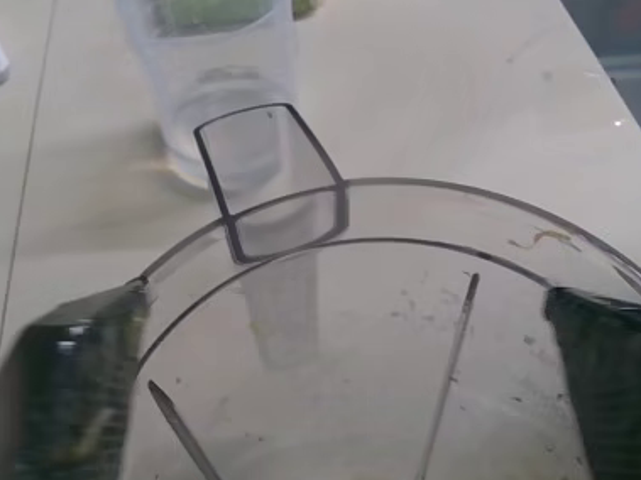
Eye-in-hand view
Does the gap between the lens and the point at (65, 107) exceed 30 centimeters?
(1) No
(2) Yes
(2)
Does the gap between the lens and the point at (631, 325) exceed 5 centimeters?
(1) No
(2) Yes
(2)
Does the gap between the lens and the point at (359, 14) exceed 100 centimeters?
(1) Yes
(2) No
(2)
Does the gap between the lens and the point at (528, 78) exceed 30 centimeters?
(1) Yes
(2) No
(1)
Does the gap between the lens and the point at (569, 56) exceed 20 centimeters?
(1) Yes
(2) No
(1)
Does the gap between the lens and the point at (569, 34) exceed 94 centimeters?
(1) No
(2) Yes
(1)
